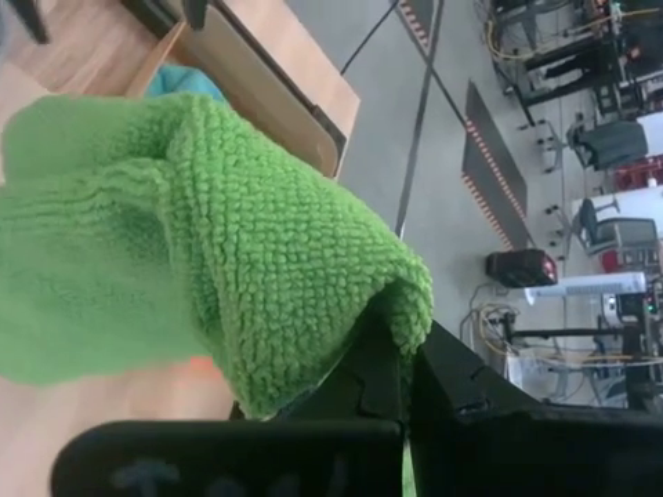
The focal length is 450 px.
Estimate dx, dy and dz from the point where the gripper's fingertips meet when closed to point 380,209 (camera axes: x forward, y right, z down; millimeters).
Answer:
(2141, 234, -217)

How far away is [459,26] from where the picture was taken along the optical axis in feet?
11.38

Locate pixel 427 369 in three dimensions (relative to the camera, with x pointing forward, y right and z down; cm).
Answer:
(7.5, 1.6, 2.0)

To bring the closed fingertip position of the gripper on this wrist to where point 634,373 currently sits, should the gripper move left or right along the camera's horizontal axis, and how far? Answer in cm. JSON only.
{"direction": "right", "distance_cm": 172.1}

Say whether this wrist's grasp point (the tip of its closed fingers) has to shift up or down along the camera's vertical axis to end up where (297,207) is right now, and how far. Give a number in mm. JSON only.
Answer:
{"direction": "up", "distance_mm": 27}

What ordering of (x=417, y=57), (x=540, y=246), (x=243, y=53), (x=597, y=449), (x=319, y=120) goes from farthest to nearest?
(x=540, y=246)
(x=417, y=57)
(x=319, y=120)
(x=243, y=53)
(x=597, y=449)

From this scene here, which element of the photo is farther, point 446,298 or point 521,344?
point 521,344

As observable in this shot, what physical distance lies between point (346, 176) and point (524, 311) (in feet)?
7.60

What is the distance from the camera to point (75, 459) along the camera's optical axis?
3.6 cm

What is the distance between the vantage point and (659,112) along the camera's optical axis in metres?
4.41

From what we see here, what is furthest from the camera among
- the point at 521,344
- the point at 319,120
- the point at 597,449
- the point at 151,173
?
the point at 521,344

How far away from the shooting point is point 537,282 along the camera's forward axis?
3.25 meters

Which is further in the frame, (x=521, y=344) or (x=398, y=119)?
(x=521, y=344)

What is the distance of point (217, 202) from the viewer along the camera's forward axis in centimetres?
8.4

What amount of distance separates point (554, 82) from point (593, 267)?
2156mm

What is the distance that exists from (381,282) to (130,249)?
0.05m

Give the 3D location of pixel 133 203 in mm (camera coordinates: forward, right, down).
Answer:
(89, -39, -9)

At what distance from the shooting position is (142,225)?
92 mm

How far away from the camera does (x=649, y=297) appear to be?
3252 millimetres

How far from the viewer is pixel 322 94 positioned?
556mm

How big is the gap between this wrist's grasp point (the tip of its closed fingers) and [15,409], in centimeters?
27.7

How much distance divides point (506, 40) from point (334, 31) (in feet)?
9.48

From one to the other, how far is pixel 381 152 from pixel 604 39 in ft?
9.35

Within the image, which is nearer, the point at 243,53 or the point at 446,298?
the point at 243,53

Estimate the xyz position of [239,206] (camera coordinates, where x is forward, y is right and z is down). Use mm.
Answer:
(85, -17, -8)

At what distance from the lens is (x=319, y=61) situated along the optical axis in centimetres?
56.0

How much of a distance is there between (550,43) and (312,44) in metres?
4.65
